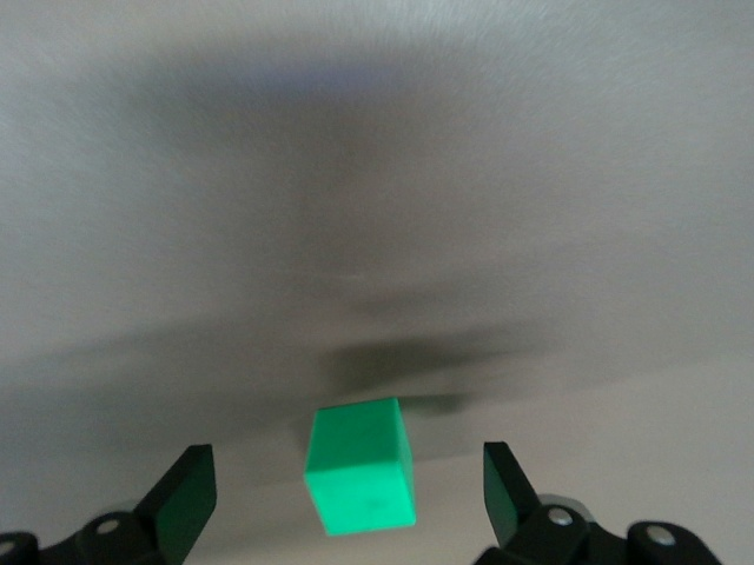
Q1. How far is the green cube laterally from where the fingertips are? Measure in cm.
A1. right by 0.4

